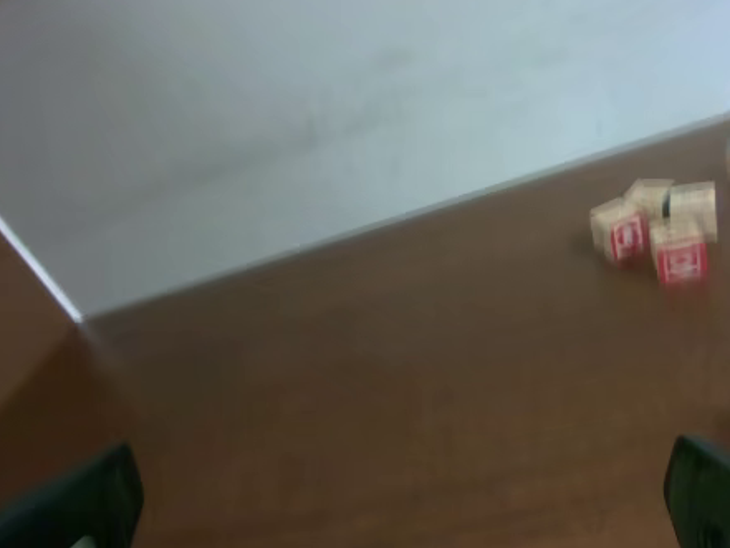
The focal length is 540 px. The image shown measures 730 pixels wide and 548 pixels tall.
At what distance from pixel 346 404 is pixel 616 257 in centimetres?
23.6

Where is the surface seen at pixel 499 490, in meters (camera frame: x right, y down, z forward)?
(0.072, 0.116, 0.280)

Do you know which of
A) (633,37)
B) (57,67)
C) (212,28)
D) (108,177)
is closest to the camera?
(633,37)

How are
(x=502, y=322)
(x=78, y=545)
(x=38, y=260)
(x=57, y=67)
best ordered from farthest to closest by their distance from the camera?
(x=38, y=260), (x=57, y=67), (x=502, y=322), (x=78, y=545)

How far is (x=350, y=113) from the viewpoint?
58.4 centimetres

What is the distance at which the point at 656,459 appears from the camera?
25.8cm

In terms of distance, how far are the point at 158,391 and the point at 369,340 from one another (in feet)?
0.696

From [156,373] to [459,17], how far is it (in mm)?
460

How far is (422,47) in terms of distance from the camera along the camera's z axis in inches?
21.29

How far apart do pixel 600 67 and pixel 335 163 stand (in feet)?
0.977

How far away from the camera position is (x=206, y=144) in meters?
0.621

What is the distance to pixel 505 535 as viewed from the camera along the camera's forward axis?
25.9 centimetres

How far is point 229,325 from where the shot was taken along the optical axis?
0.572 meters

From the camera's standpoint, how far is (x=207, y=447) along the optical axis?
411mm

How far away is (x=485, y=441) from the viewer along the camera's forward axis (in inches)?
12.25

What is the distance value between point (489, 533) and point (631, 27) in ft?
1.608

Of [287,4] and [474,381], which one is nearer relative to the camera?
[474,381]

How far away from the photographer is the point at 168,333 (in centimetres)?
61.2

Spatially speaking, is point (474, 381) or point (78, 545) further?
point (474, 381)

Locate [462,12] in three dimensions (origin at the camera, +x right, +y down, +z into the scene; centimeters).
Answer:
(9.6, -25.7, 52.1)

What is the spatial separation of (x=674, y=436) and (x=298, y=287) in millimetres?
403

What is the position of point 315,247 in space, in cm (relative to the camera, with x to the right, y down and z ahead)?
(-5.9, -3.2, 66.0)

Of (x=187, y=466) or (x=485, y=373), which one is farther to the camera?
(x=187, y=466)
